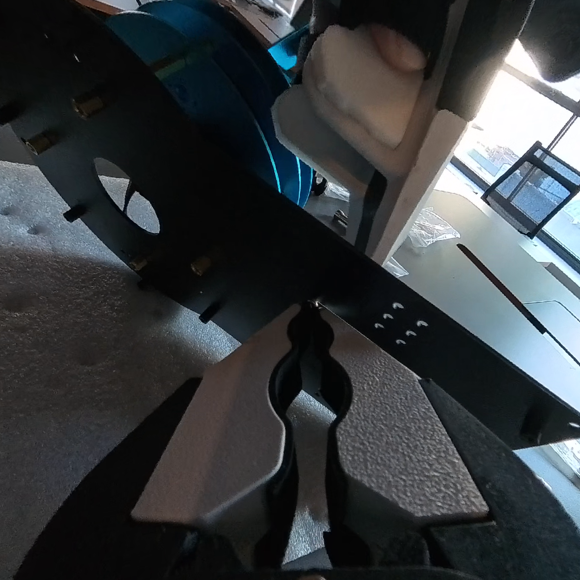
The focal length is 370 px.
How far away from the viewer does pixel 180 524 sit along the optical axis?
0.197 ft

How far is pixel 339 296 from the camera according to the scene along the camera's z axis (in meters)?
0.14

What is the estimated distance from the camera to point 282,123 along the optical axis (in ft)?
0.53

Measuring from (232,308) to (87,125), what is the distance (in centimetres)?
9.5

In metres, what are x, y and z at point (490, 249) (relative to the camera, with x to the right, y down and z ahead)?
(0.298, -0.056, 0.542)

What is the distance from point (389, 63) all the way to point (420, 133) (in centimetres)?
2.5

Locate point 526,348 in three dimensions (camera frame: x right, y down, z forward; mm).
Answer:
(250, 63, 368)

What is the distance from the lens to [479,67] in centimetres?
12.9

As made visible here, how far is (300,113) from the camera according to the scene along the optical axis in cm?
16.0

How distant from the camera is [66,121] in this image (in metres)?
0.17

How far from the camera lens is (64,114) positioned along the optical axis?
6.66 inches

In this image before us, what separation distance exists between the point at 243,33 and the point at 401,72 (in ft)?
0.26

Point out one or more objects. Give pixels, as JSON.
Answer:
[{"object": "small bright fastener", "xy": [317, 304]}]

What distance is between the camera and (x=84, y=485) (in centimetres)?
6.8

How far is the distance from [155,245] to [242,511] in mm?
166
